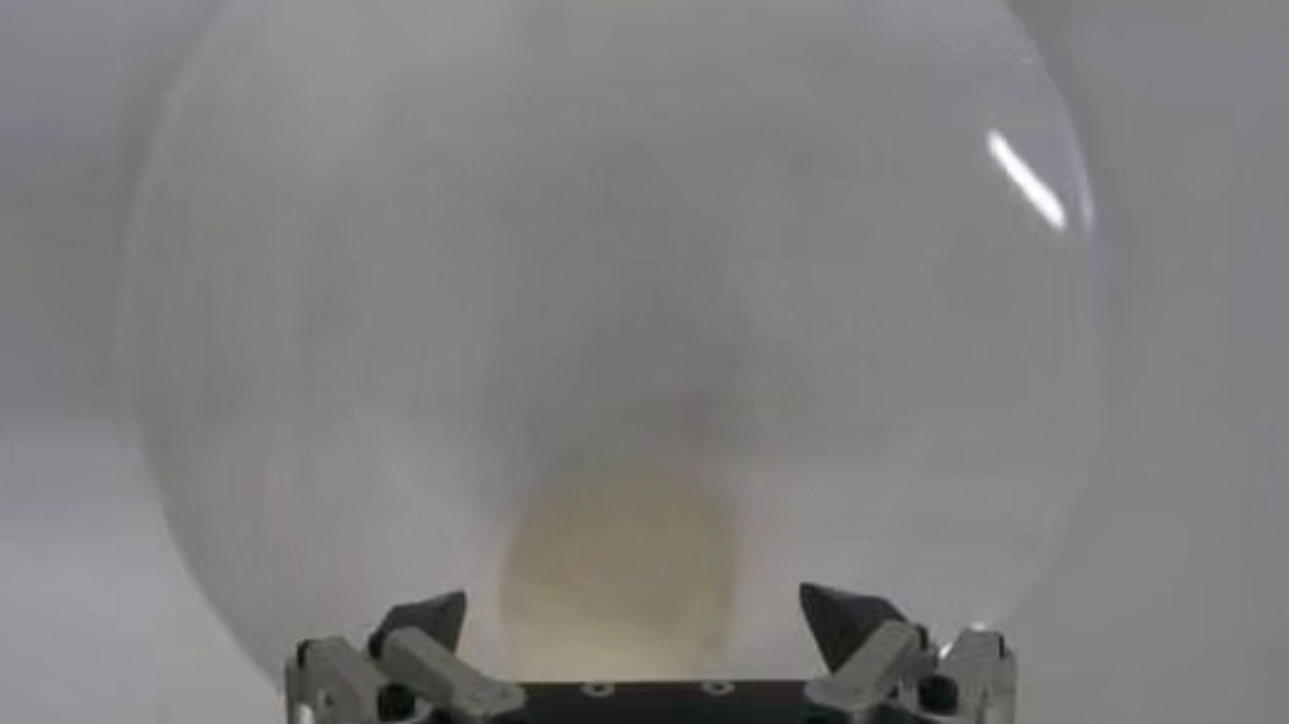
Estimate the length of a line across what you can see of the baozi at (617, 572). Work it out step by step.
True size ~ 8.0 cm
Endpoints: (505, 572), (733, 572)
Size in the image = 733 - 505 = 228 px
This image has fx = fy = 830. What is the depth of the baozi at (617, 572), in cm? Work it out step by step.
Depth = focal length * true size / size in the image = 830 * 8.0 / 228 = 29.1 cm
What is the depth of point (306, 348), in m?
0.25
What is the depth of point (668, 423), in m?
0.28
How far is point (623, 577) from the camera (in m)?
0.28
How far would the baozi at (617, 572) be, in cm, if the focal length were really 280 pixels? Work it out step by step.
Depth = focal length * true size / size in the image = 280 * 8.0 / 228 = 9.8 cm
